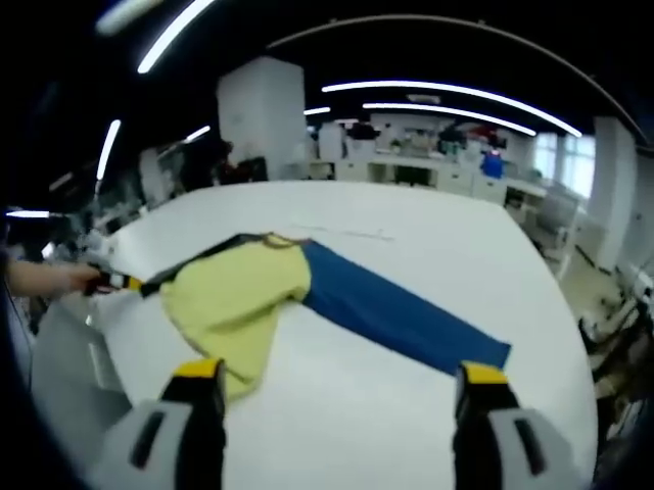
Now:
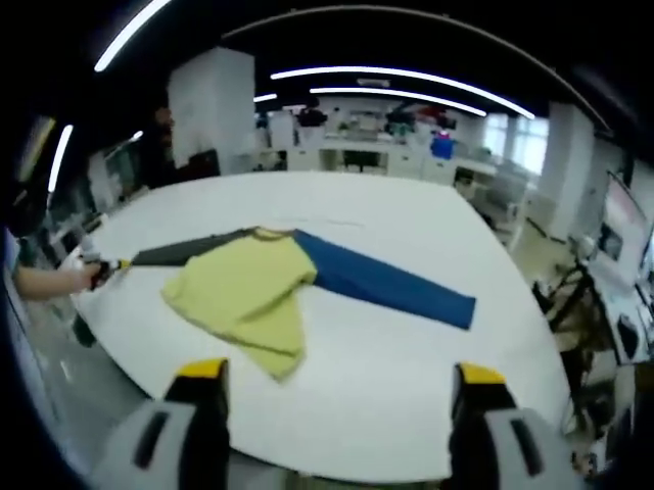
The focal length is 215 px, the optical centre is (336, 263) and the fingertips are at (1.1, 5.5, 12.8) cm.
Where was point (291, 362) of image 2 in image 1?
[242, 388]
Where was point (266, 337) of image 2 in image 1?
[227, 353]
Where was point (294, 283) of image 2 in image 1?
[280, 297]
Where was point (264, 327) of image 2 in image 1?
[230, 342]
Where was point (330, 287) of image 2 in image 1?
[320, 309]
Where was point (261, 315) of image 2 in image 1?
[232, 328]
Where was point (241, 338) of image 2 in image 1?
[205, 349]
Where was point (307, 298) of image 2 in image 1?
[288, 318]
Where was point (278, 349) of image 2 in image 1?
[234, 371]
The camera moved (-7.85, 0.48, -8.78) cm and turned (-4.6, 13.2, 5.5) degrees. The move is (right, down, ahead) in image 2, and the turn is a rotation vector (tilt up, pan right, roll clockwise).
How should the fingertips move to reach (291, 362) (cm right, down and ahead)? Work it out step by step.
Match in image 1: (242, 388)
Lens distortion: too large to triangulate
Estimated depth ~ 26.8 cm
Right of the camera ~ -6.2 cm
Down from the camera ~ 13.7 cm
From the fingertips = (right, down, depth) - fingertips = (-6.2, 13.7, 26.8) - (1.1, 5.5, 12.8) = (-7.3, 8.2, 14.0) cm
Between the fingers? no
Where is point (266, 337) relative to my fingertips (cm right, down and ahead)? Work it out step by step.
Match in image 1: (227, 353)
Lens distortion: too large to triangulate
Estimated depth ~ 29.6 cm
Right of the camera ~ -10.6 cm
Down from the camera ~ 11.1 cm
From the fingertips = (right, down, depth) - fingertips = (-10.6, 11.1, 29.6) - (1.1, 5.5, 12.8) = (-11.7, 5.6, 16.8) cm
Between the fingers? no
